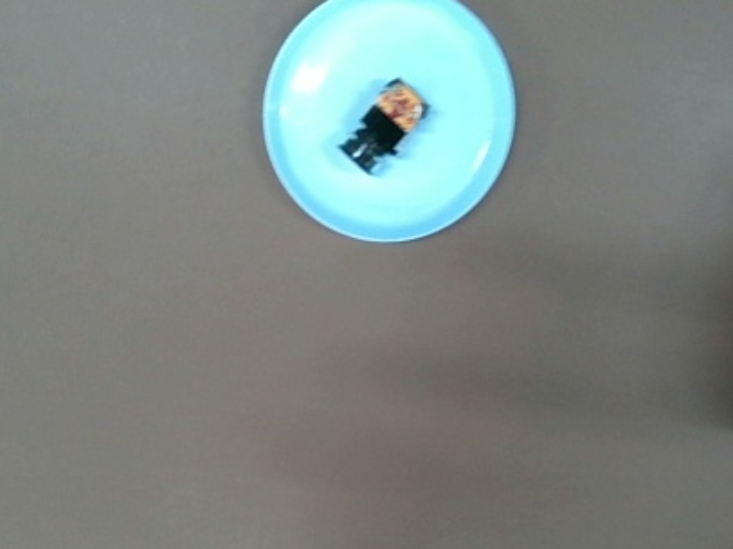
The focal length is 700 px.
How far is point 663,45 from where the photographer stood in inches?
21.39

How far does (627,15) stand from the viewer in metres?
0.540

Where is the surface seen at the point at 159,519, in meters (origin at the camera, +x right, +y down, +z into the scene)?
(-0.189, 0.223, 0.615)

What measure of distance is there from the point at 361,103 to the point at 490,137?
10.3cm

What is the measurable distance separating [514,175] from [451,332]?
0.136 m

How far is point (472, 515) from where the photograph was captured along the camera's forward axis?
61.3 cm

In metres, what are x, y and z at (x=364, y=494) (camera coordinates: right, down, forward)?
(-0.002, 0.196, 0.610)

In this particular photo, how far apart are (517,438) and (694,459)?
0.157 metres

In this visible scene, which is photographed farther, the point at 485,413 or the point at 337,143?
the point at 485,413

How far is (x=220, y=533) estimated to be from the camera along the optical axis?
24.30 inches

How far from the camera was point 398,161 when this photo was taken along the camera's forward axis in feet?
1.821

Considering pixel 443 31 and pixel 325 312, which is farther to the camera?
pixel 325 312

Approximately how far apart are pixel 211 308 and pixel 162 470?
15.8 cm

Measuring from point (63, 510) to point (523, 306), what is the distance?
0.449 m

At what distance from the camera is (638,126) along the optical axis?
0.554 metres

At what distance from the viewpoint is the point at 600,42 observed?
0.543m

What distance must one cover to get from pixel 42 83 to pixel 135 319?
198mm

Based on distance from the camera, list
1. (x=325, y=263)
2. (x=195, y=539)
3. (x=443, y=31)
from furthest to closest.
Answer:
(x=195, y=539), (x=325, y=263), (x=443, y=31)

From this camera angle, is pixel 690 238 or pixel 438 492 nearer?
pixel 690 238

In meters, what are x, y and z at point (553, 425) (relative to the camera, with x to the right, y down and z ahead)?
(0.162, 0.131, 0.598)

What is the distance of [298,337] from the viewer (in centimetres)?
58.5

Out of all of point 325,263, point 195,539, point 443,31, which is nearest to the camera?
point 443,31

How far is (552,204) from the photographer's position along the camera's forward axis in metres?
0.565
